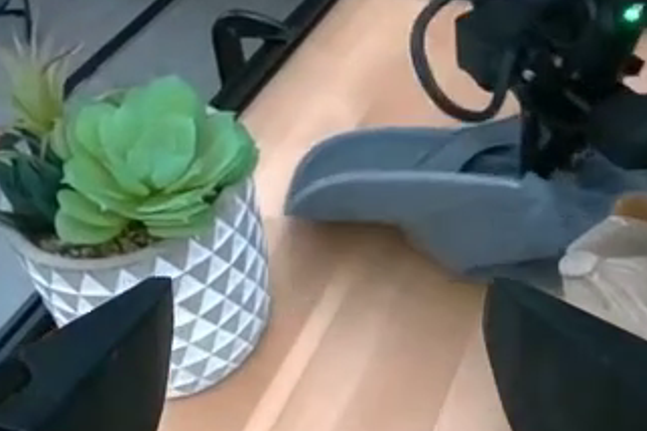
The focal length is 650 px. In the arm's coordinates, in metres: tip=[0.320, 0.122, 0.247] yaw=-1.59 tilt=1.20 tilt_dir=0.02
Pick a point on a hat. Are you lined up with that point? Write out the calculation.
Hat: pixel (470, 208)
Going straight down, the gripper lands: below the picture
Error right in the picture ≈ 0.083 m
Error up in the picture ≈ 0.198 m
Picture right, in the arm's axes = (cos(yaw), sin(yaw)) = (cos(-1.59), sin(-1.59)) = (-0.019, -1.000)
Picture up, in the arm's axes = (-sin(yaw), cos(yaw)) = (1.000, -0.019)
Move = error right * picture right + error up * picture up = 0.083 * (-0.019, -1.000) + 0.198 * (1.000, -0.019) = (0.196, -0.087) m
Target = tip + move = (0.320, 0.122) + (0.196, -0.087) = (0.516, 0.035) m
Distance to move = sqrt(0.196^2 + (-0.087)^2) = 0.214 m
Lined up (within 0.02 m)? 0.214 >= 0.02, so no
